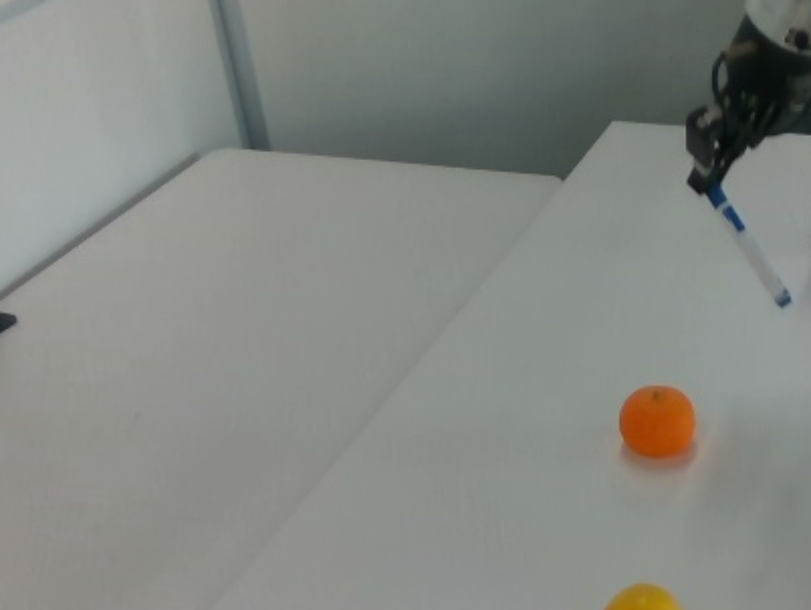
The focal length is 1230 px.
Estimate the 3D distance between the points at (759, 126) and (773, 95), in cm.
6.6
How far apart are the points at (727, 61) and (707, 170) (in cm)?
11.2
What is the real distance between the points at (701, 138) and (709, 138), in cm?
0.7
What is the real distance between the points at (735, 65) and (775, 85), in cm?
3.9
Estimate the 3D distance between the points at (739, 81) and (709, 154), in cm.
7.4
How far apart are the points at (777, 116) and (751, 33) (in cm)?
12.3
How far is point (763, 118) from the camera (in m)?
1.104
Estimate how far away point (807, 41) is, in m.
0.999
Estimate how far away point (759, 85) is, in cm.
104.4
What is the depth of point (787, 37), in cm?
99.9
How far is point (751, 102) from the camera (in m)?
1.079
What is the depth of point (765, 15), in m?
0.999
